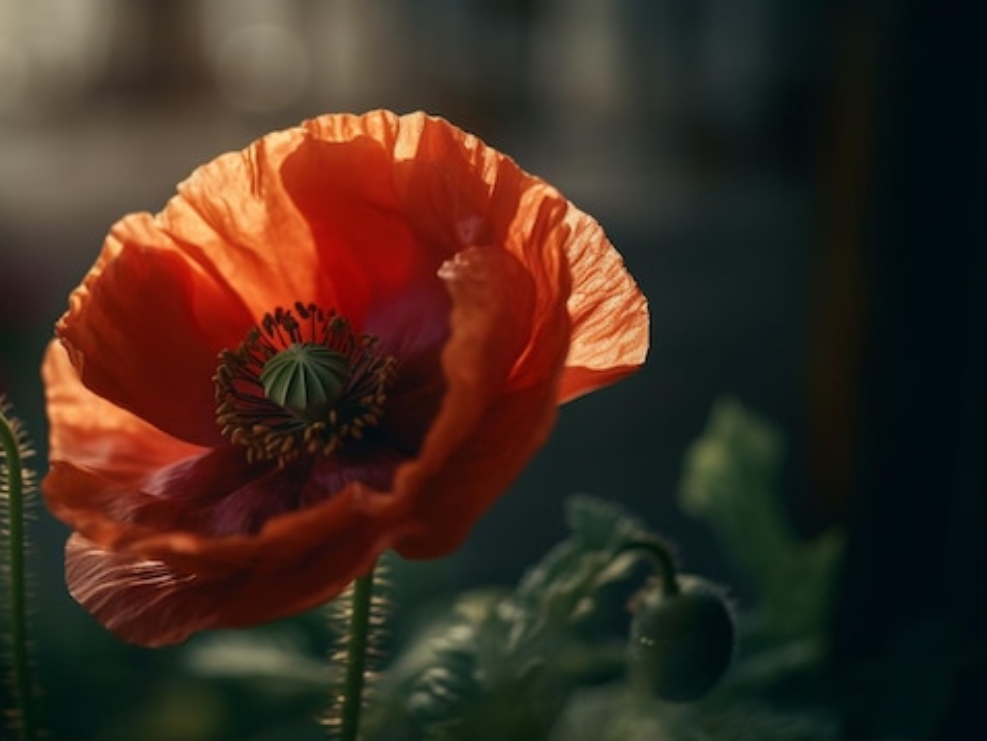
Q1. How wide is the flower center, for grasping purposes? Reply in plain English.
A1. The flower center is approximately 2.5 cm in width.

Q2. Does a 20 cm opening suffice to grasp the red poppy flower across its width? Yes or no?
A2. yes

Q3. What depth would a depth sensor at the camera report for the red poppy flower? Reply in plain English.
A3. From where the picture was taken, the red poppy flower is about 32.6 cm away.

